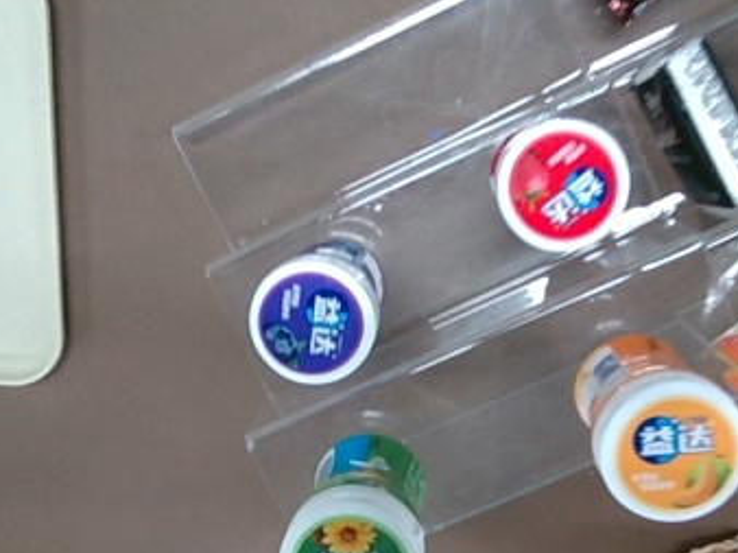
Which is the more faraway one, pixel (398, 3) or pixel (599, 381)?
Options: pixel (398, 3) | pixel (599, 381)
pixel (398, 3)
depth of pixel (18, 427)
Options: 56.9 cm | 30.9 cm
56.9 cm
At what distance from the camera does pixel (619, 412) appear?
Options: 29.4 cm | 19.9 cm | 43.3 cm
29.4 cm
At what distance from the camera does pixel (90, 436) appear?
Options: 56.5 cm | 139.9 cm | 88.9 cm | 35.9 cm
56.5 cm
